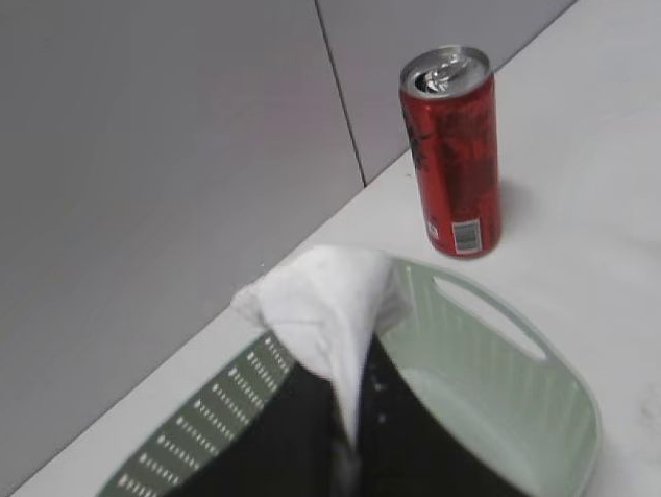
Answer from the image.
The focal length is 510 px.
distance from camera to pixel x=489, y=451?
27.3 centimetres

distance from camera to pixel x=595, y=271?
35.4 centimetres

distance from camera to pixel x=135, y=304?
35.5 centimetres

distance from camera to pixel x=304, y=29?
37.0 centimetres

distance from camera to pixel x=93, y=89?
28.7 centimetres

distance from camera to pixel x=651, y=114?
44.2 centimetres

